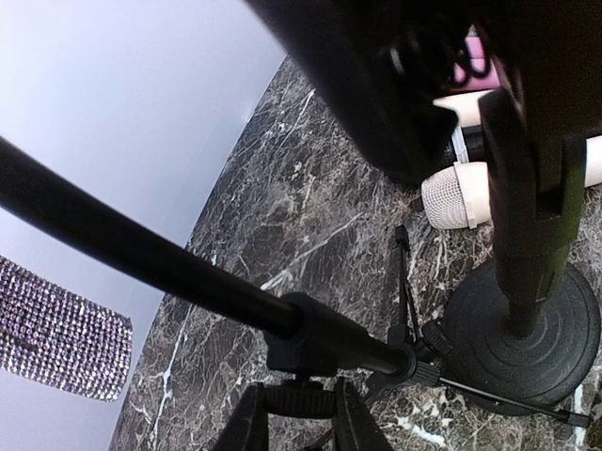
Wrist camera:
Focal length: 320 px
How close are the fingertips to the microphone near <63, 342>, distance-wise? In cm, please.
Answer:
~8.0 centimeters
